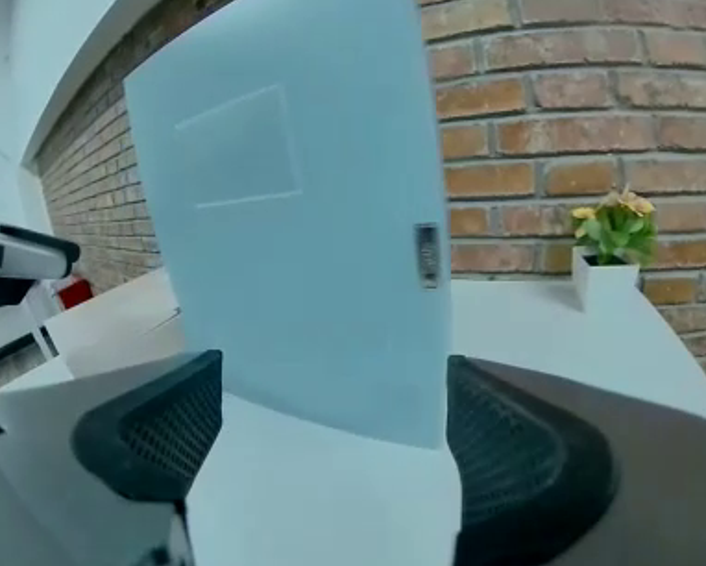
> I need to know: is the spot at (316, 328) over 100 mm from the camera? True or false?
True
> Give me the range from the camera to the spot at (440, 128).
35.5 cm
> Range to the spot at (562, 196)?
33.4 cm
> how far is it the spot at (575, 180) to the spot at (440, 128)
20.7 cm
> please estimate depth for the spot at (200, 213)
18.0 cm
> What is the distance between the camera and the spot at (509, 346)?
29.5 cm
